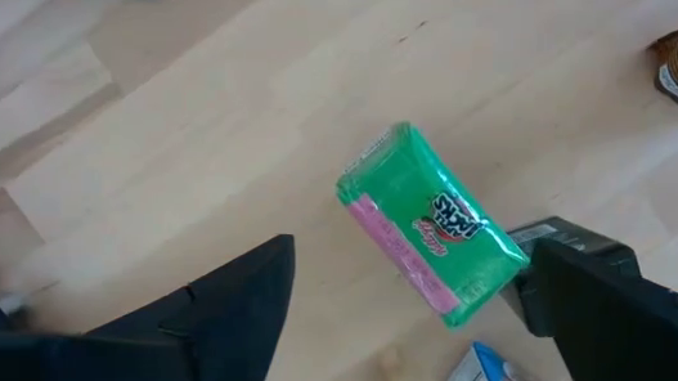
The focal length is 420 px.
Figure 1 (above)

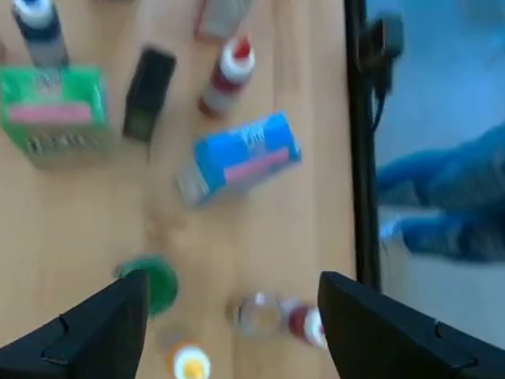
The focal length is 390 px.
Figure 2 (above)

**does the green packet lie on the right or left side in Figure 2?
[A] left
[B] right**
A

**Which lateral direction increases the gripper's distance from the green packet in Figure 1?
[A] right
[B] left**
B

